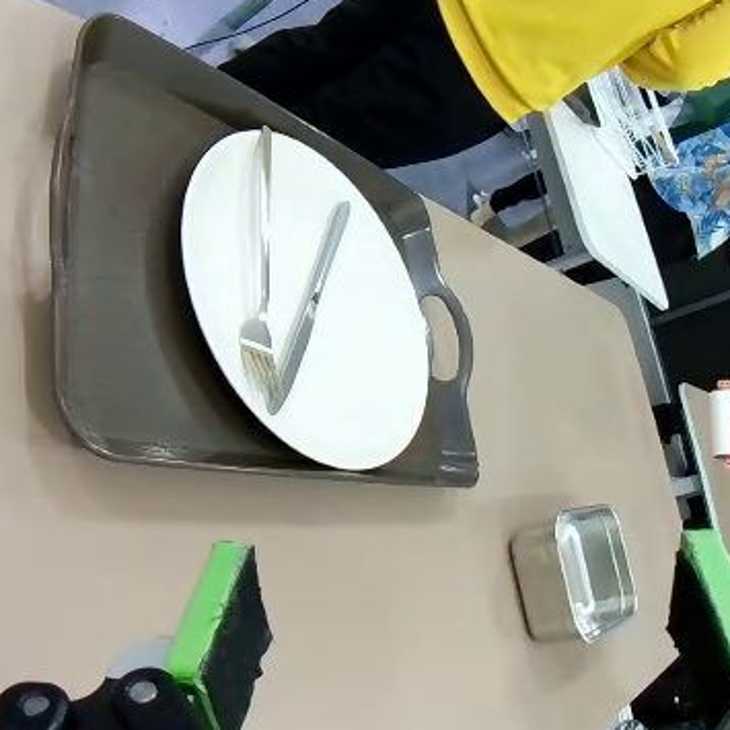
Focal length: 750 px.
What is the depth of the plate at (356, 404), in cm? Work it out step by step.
Physical span ≈ 24.9 cm
Opposite edges: (224, 141), (384, 461)
Span in pixels = √((384 − 224)² + (461 − 141)²) = 358 px
Depth = focal length × physical span / span in pixels = 750 × 24.9 / 358 = 52.2 cm
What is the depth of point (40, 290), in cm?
34.7
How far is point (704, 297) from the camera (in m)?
4.452
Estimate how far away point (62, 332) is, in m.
0.345
